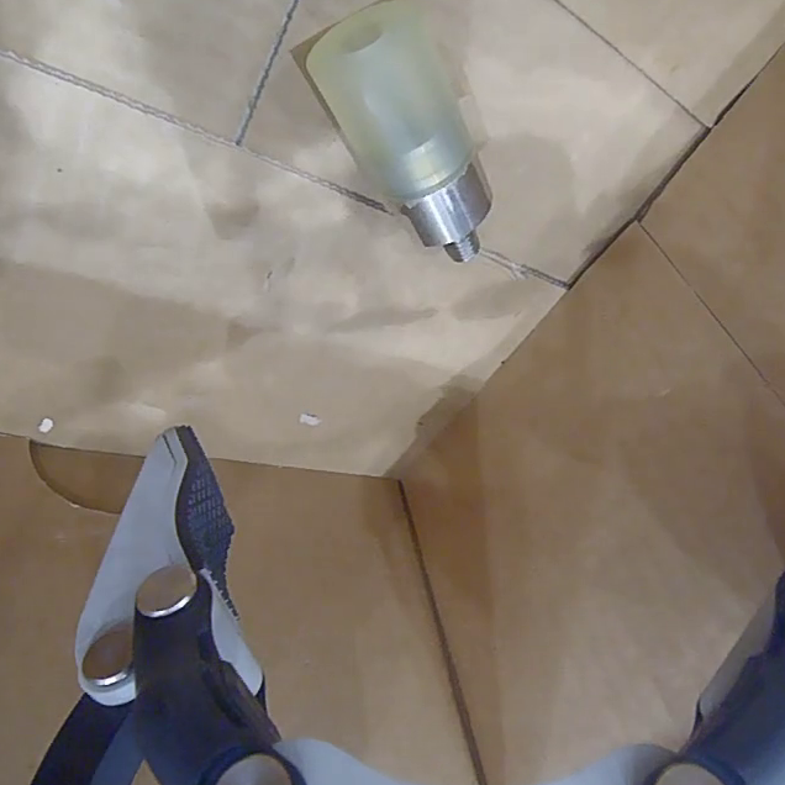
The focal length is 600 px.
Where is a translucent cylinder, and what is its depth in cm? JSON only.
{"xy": [406, 116], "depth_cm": 11.7}
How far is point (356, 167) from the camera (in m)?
0.147
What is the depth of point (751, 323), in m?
0.145
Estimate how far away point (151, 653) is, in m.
0.076
